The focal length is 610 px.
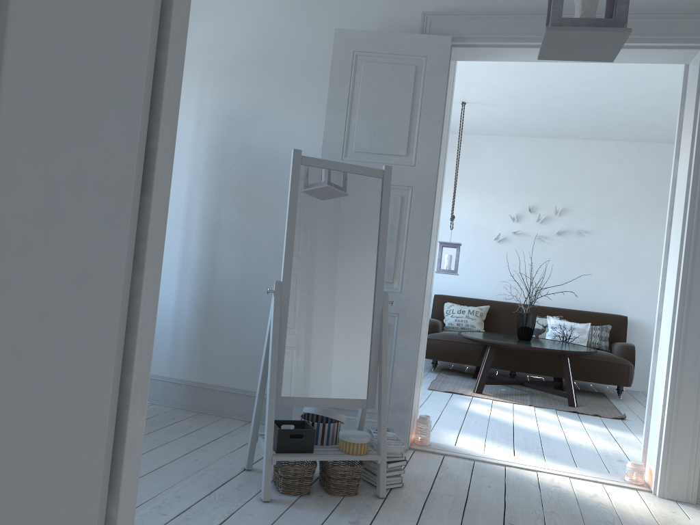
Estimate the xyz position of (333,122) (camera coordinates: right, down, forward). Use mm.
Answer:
(-92, -864, 3453)

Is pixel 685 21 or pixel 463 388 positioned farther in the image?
pixel 463 388

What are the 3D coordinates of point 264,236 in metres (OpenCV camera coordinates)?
(-0.53, -0.23, 3.74)

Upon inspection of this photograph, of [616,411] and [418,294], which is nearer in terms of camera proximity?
[418,294]

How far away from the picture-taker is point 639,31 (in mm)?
3178

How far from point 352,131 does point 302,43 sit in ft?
2.38

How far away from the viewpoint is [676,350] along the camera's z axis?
3093 mm

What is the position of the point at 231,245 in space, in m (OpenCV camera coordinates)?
(-0.74, -0.18, 3.80)

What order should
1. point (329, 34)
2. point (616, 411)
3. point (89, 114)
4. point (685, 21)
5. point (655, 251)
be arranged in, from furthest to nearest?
1. point (655, 251)
2. point (616, 411)
3. point (329, 34)
4. point (685, 21)
5. point (89, 114)

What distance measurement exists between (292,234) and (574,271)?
5194 mm

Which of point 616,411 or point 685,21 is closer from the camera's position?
point 685,21

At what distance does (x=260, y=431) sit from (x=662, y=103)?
15.2 ft

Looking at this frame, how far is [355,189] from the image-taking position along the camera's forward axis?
2821 mm

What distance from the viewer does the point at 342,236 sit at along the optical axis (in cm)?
278

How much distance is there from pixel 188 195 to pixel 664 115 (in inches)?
182

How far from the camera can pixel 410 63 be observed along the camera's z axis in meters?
3.42

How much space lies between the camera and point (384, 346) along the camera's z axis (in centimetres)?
279

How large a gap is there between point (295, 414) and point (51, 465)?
9.36 feet

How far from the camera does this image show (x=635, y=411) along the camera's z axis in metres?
5.52

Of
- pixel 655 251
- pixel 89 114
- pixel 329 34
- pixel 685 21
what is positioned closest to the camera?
pixel 89 114

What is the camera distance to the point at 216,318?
3.81 m

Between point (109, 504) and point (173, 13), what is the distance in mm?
659

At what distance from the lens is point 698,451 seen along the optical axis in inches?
120
